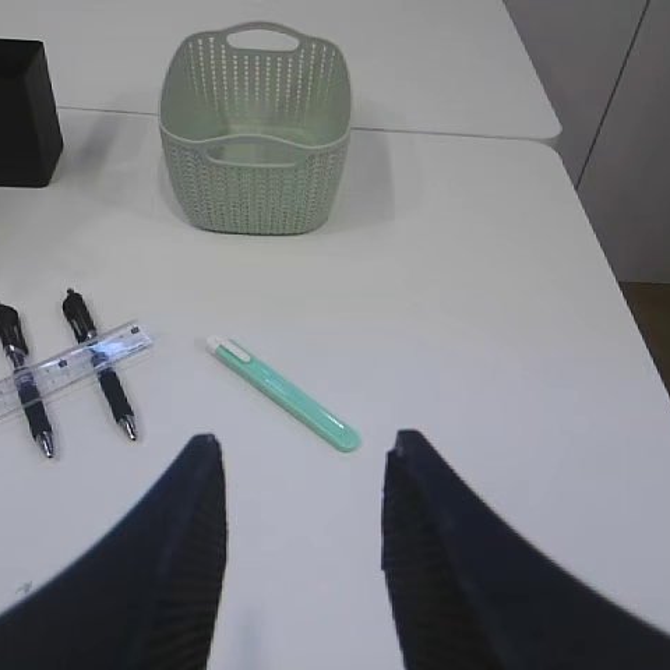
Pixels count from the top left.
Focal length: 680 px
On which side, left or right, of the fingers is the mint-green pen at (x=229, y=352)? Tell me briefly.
To reach the mint-green pen at (x=229, y=352), the hand has to go left.
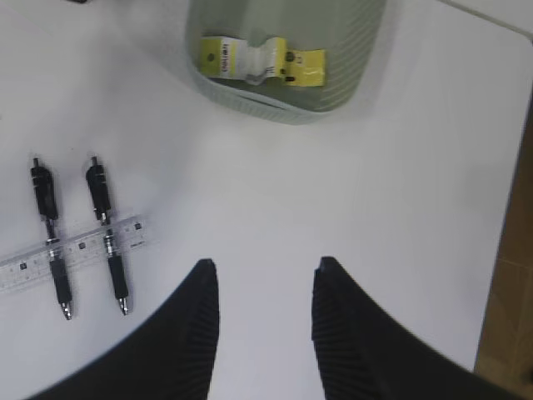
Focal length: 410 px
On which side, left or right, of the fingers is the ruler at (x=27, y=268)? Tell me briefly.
To reach the ruler at (x=27, y=268), the hand has to go left.
